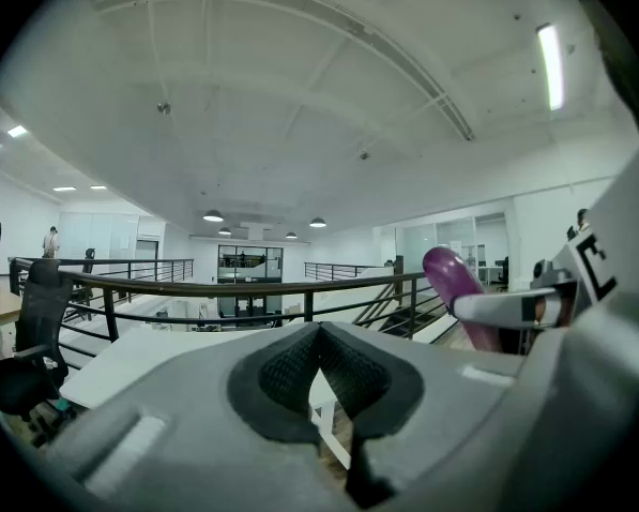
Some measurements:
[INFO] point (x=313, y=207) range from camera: 653.8 cm
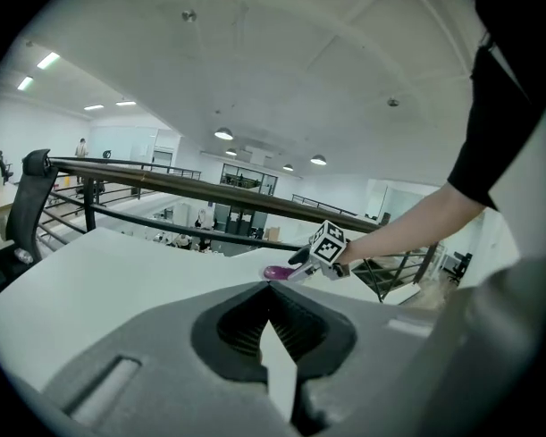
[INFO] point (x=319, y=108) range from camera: 313.3 cm
